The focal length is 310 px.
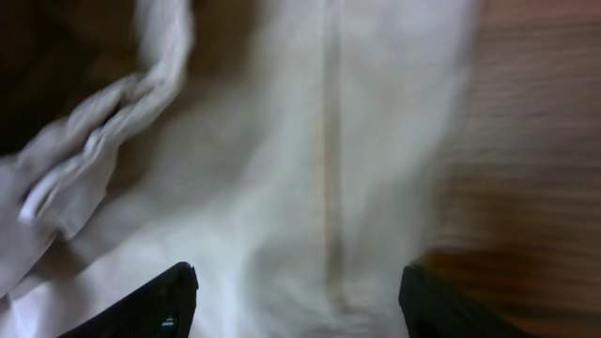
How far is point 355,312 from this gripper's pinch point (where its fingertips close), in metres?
0.05

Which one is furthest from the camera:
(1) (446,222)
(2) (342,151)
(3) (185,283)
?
(2) (342,151)

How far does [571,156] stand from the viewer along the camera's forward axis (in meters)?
0.10

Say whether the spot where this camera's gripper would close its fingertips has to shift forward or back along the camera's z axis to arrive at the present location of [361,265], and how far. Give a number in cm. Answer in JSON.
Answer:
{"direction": "forward", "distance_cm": 3.1}

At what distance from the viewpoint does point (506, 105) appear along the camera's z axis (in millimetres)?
108

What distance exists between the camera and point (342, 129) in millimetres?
134

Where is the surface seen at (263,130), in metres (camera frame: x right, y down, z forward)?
(-0.017, -0.018, 0.152)

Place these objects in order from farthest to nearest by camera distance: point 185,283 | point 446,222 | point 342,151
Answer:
point 342,151 → point 446,222 → point 185,283

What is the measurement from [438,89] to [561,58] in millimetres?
38

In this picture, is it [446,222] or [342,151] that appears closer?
[446,222]

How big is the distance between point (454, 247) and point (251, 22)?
145 millimetres

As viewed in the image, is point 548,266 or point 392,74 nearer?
point 548,266

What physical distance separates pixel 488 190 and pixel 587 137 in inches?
1.28

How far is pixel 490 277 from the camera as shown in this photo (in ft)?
0.34

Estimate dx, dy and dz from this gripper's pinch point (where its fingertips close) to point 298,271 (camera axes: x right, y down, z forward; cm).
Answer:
(0.0, 1.2, 4.3)

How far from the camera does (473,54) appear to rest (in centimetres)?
11.4

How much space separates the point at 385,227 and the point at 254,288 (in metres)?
0.07

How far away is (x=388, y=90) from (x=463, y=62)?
2.9 centimetres

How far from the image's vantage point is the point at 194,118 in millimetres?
172

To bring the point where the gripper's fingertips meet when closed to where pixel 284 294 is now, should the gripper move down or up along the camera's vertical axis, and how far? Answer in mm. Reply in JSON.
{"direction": "down", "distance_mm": 23}

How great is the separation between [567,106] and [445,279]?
72 mm

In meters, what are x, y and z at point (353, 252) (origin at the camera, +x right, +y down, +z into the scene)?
(0.023, 0.035, 0.127)

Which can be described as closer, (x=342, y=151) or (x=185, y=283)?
(x=185, y=283)

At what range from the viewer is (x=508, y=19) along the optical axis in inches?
4.32

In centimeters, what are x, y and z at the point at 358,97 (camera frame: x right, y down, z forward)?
(2.6, -3.1, 13.2)

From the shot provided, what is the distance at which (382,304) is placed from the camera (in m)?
0.12

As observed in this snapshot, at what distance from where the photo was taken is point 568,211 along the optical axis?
9.8 cm
